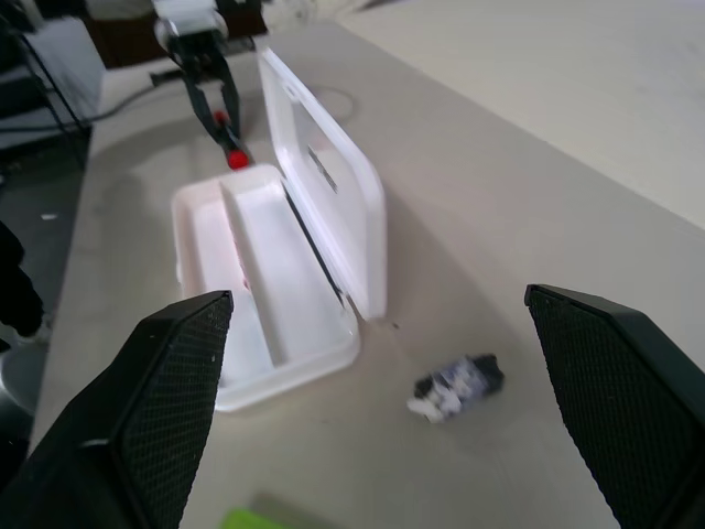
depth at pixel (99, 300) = 11.3 inches
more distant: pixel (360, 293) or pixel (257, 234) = pixel (257, 234)
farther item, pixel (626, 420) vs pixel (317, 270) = pixel (317, 270)
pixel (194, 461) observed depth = 3.0 inches
